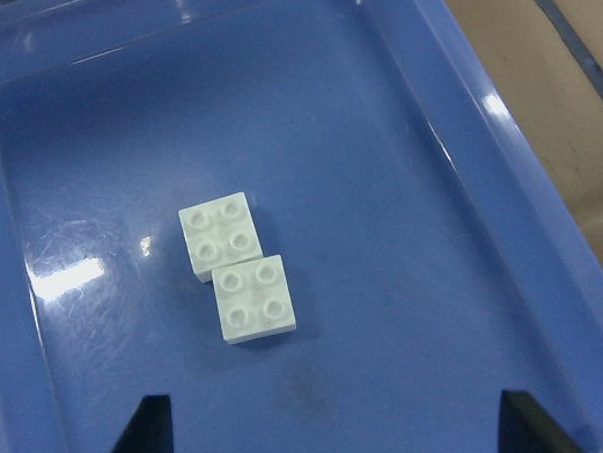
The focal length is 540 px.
> Determine the physical width of the white block at pixel x=252, y=297.
roughly 3.5 cm
